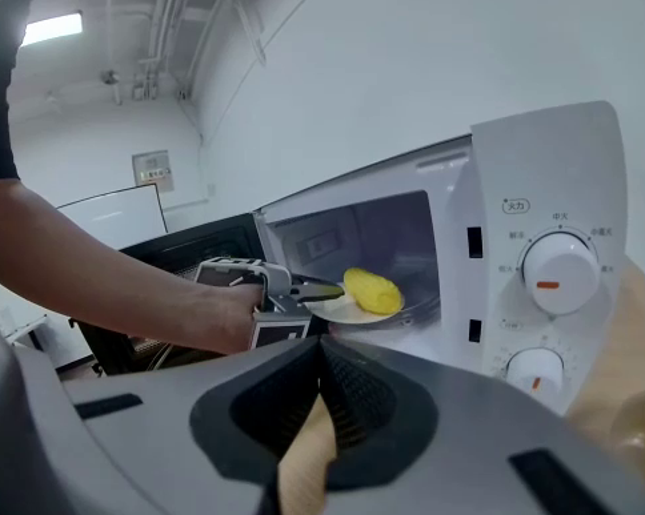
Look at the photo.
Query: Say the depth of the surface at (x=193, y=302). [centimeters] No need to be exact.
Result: I'd say 15 centimeters.
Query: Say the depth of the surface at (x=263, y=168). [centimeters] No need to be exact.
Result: I'd say 123 centimeters.
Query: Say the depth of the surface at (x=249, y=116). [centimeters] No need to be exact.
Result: I'd say 115 centimeters.
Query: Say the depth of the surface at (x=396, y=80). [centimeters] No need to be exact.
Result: I'd say 51 centimeters.
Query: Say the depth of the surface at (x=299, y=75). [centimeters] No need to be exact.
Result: I'd say 76 centimeters.
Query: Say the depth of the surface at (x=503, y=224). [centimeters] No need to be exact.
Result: I'd say 8 centimeters.
